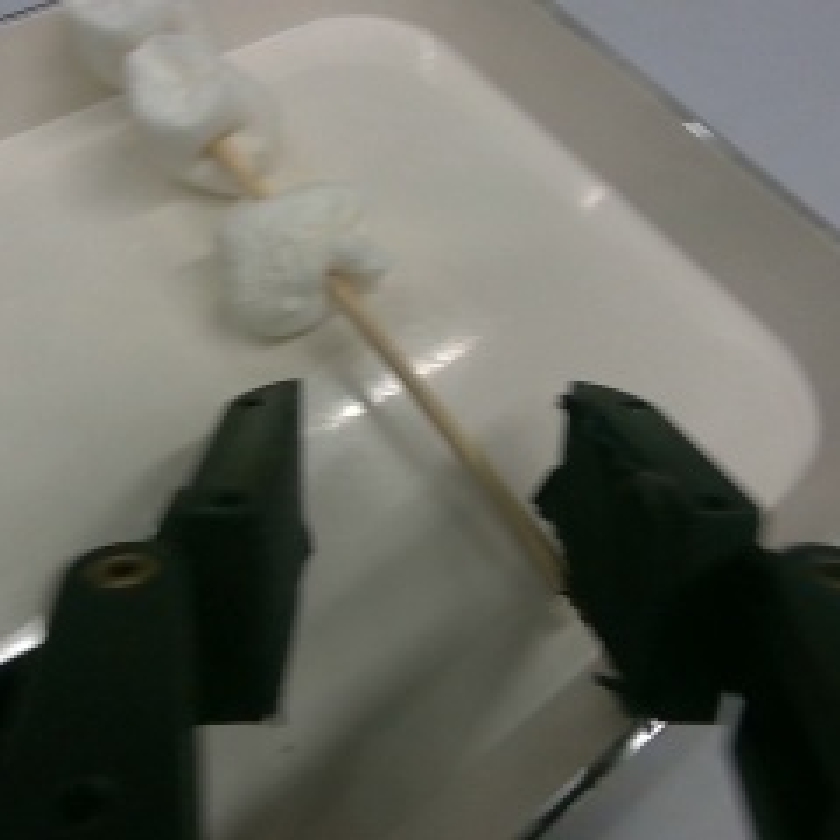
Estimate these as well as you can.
<question>So how far away from us is the wooden skewer seen at (225, 155) in this picture, in centimetres? Leave out the unit.</question>
<answer>13.1</answer>
<question>need width of the marshmallow seen at (295, 239)
Measure in centimetres. Leave out the unit.</question>
<answer>2.4</answer>
<question>How far from the camera would you say the marshmallow seen at (295, 239) is, in centimetres? Leave out the unit.</question>
<answer>12.0</answer>
